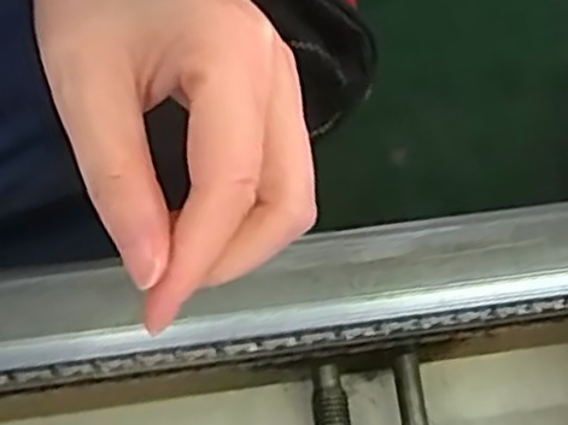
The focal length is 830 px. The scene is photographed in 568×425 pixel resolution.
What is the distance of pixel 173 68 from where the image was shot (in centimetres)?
21.6

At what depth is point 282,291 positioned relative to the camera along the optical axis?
0.396m

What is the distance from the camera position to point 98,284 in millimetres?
408

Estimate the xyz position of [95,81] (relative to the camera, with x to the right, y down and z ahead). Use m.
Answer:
(-0.047, -0.034, 0.218)

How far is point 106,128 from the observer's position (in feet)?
0.714

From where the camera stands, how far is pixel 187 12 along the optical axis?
213 mm

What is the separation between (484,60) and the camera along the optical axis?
4.509 ft

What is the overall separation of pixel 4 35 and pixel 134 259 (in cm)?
23.4

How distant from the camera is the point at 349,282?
0.394 meters

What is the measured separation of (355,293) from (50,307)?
0.143 metres

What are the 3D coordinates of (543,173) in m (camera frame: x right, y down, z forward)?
(0.418, -0.063, 1.284)

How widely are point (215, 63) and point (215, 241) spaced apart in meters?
0.045

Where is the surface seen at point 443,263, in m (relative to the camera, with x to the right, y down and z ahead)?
(0.078, 0.024, 0.394)

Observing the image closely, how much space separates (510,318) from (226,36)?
257 mm

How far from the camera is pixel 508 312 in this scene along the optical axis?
0.403 m

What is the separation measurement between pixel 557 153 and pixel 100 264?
1.018 meters

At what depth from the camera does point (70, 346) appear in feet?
1.313

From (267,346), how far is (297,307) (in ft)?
0.079
